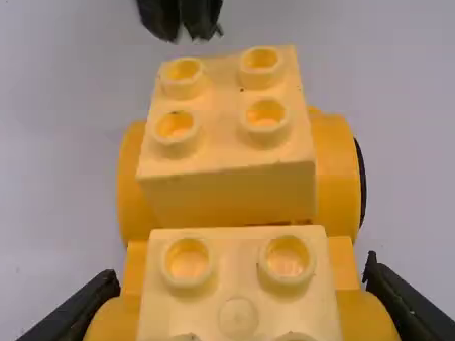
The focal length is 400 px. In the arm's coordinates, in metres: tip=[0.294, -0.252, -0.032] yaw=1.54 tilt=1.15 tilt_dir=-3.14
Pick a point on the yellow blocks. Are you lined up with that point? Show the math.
Yellow blocks: at (227, 193)
Spot straight below the gripper: (242, 289)
Offset right in the picture ~ 0.000 m
Offset up in the picture ~ 0.005 m
Picture right, in the arm's axes = (cos(yaw), sin(yaw)) = (cos(1.54), sin(1.54)) = (0.031, 1.000)
Picture up, in the arm's axes = (-sin(yaw), cos(yaw)) = (-1.000, 0.031)
Move = offset right * picture right + offset up * picture up = 0.000 * (0.031, 1.000) + 0.005 * (-1.000, 0.031) = (-0.005, 0.000) m
New position = tip + move = (0.294, -0.252) + (-0.005, 0.000) = (0.289, -0.252) m
Length of the move = sqrt((-0.005)**2 + 0.000**2) = 0.005 m
Lined up (within 0.02 m)? 0.005 < 0.02, so yes
